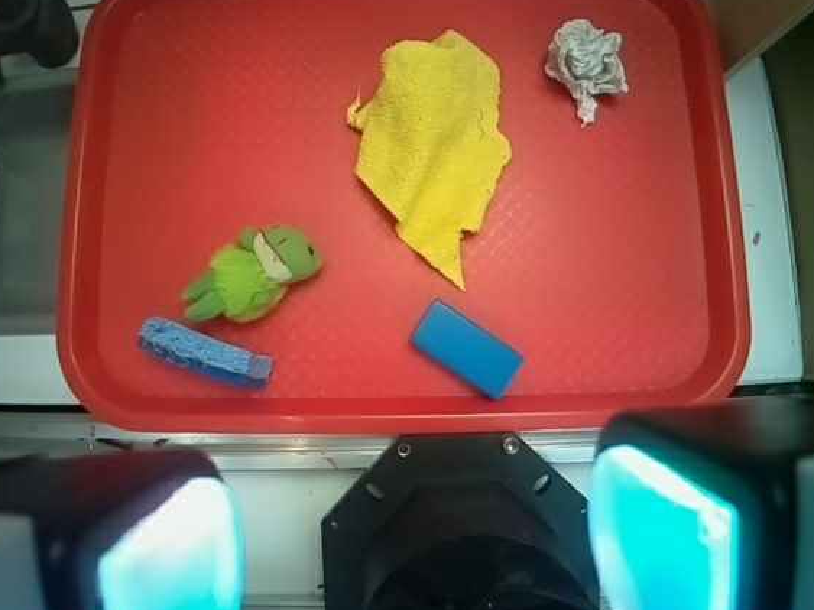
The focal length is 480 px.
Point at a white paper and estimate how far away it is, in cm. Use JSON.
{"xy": [587, 65], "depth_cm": 29.1}
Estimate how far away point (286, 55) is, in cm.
30.4
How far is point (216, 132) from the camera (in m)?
0.299
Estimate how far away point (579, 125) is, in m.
0.304
